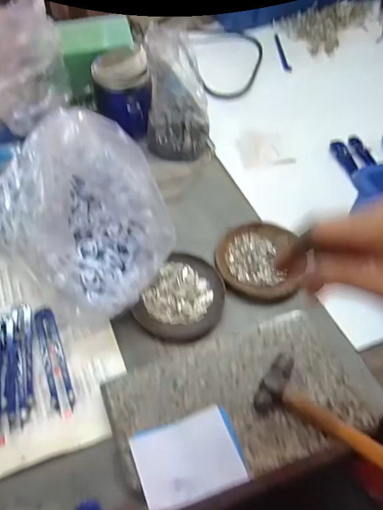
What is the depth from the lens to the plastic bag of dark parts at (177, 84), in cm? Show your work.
Opposite edges: (175, 29), (179, 161)
Real size across the line of sight ≈ 21.3 cm
Size in pixels = √((179 − 175)² + (161 − 29)²) = 132 px
Focal length ≈ 400 px
Depth = focal length × real size / size in pixels = 400 × 21.3 / 132 = 64.5 cm
